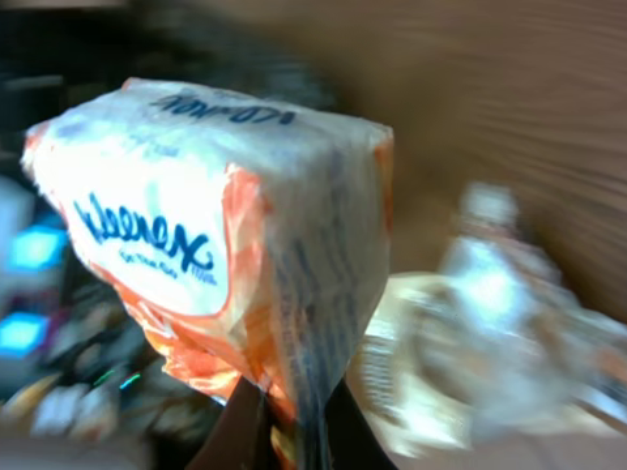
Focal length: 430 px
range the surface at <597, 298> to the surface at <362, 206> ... 0.237 metres
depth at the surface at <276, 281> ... 0.068 metres
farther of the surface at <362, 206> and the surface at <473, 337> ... The surface at <473, 337>
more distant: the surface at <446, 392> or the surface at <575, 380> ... The surface at <446, 392>
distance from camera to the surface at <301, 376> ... 0.076 metres
